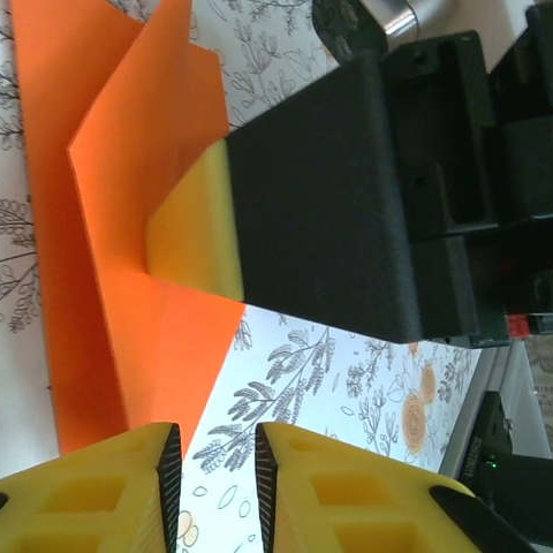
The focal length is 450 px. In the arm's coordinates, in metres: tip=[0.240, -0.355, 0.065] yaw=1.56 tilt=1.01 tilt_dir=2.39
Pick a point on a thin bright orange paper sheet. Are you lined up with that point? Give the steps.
Thin bright orange paper sheet: at (138, 345)
Where the gripper would land if lowered vertically: (91, 427)
Error right in the image ≈ 0.007 m
Error up in the image ≈ 0.023 m
Image right, in the arm's axes = (cos(yaw), sin(yaw)) = (cos(1.56), sin(1.56)) = (0.011, 1.000)
Image up, in the arm's axes = (-sin(yaw), cos(yaw)) = (-1.000, 0.011)
Move = error right × image right + error up × image up = 0.007 × (0.011, 1.000) + 0.023 × (-1.000, 0.011) = (-0.023, 0.007) m
Target = tip + move = (0.240, -0.355) + (-0.023, 0.007) = (0.217, -0.348) m
Distance to move = √((-0.023)² + 0.007²) = 0.024 m
Lined up (within 0.02 m)? 0.024 ≥ 0.02, so no
